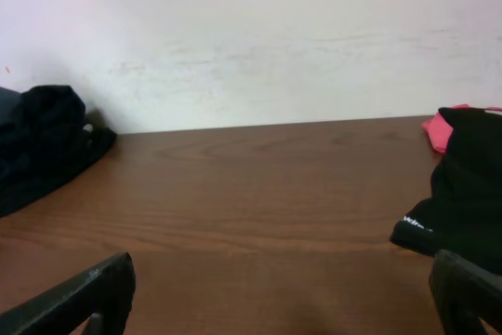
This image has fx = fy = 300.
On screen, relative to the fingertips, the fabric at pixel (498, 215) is higher.
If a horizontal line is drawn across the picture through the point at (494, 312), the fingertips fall above it.
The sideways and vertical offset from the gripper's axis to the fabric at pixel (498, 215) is 23.1 centimetres to the right and 10.8 centimetres down.
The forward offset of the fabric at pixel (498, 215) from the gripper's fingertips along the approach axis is 19.7 centimetres.
